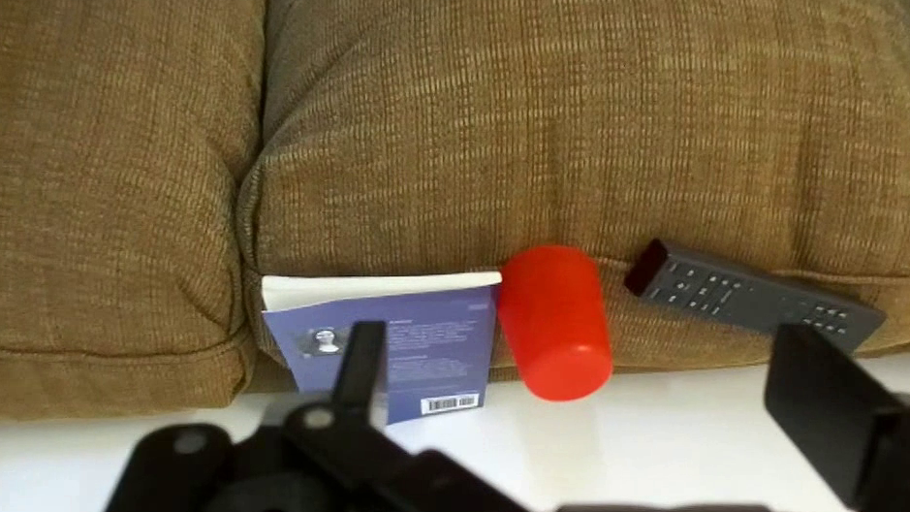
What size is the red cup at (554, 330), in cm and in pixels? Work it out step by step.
Actual size ≈ 10.3 cm
Edges: (541, 246), (565, 399)
Apparent size = √((565 − 541)² + (399 − 246)²) = 155 px
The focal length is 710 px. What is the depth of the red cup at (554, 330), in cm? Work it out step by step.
Depth = focal length × actual size / apparent size = 710 × 10.3 / 155 = 47.2 cm
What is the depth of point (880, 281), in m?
0.506
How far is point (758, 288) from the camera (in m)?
0.485
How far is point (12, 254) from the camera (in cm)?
45.1
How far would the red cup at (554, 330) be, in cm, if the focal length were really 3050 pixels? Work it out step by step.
Depth = focal length × actual size / apparent size = 3050 × 10.3 / 155 = 202.7 cm
